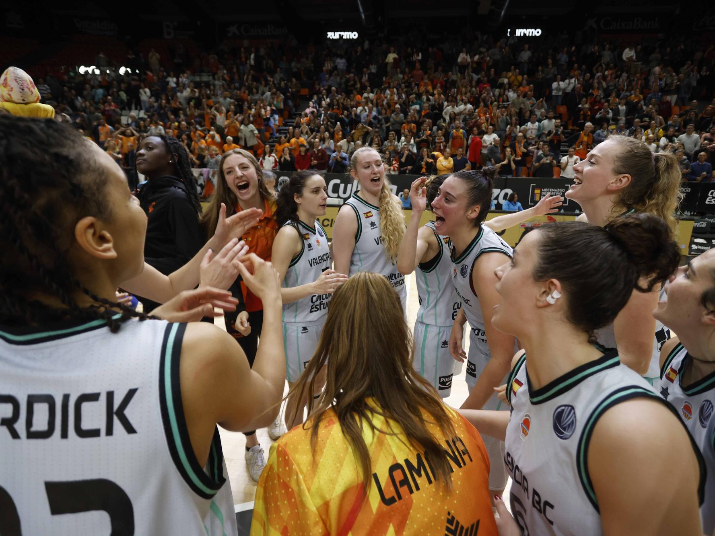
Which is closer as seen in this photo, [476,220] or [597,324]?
[597,324]

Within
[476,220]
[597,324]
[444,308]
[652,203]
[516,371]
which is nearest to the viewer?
[597,324]

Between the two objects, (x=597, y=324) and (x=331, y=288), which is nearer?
(x=597, y=324)

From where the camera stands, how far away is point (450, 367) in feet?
11.1

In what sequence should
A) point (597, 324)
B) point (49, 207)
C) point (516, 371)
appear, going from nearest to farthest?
1. point (49, 207)
2. point (597, 324)
3. point (516, 371)

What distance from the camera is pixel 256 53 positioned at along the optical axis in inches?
891

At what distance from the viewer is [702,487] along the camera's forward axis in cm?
128

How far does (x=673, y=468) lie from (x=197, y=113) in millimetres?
19831

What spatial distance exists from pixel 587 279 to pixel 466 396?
3324 mm

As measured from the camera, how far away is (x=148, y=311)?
140 inches

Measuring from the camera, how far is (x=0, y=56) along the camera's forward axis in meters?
22.8

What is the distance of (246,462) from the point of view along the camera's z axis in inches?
134

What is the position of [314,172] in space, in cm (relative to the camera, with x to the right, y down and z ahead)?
(-34, -77, 380)

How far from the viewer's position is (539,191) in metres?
11.4

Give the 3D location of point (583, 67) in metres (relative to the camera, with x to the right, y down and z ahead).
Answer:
(8.84, -7.84, 18.09)

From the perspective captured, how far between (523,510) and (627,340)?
0.91 m

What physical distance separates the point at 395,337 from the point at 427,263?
6.86ft

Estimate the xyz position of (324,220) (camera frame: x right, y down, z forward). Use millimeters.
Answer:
(-790, -1125, 11277)

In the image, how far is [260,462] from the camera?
327cm

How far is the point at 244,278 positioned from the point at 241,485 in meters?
2.24

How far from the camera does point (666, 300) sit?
61.4 inches

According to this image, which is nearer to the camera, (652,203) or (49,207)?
(49,207)

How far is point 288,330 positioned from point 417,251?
1.11 metres
